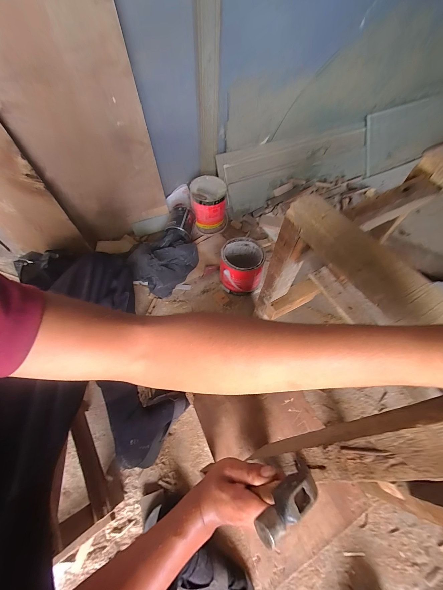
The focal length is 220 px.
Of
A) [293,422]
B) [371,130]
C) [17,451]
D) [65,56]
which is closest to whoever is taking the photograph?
[17,451]

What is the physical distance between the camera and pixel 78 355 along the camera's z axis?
0.186 m

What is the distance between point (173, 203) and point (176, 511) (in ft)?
3.519

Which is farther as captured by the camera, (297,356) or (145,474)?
(145,474)

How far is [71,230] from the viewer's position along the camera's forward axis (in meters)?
0.794

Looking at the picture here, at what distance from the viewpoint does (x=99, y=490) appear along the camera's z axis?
1.622 ft

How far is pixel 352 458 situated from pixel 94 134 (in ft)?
3.227

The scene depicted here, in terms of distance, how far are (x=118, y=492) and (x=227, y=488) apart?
48.6 cm

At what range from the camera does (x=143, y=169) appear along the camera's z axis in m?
0.833

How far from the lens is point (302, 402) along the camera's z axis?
0.474 meters

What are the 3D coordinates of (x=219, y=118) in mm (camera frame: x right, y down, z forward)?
(-8, -762, 972)

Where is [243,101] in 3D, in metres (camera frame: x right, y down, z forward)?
(0.088, -0.768, 0.890)

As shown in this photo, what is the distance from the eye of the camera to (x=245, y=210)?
1050mm

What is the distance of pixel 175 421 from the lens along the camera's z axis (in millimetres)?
635

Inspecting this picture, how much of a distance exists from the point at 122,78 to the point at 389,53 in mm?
1225

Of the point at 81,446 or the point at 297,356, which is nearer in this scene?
the point at 297,356

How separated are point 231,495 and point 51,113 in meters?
0.952

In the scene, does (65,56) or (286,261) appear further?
(65,56)

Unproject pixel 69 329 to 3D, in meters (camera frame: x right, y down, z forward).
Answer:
(-0.125, 0.028, 0.185)

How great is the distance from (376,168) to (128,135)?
1.299m

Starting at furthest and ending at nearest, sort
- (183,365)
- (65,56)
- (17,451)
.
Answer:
(65,56), (17,451), (183,365)

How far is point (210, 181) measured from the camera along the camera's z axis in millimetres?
925

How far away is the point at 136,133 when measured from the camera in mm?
738
